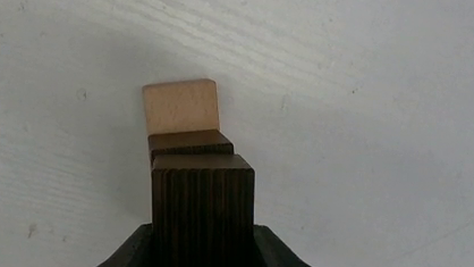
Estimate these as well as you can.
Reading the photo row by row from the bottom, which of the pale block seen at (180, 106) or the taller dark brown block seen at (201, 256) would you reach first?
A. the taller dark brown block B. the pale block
A. the taller dark brown block
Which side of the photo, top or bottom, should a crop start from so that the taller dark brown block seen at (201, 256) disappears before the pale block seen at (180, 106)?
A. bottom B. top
A. bottom
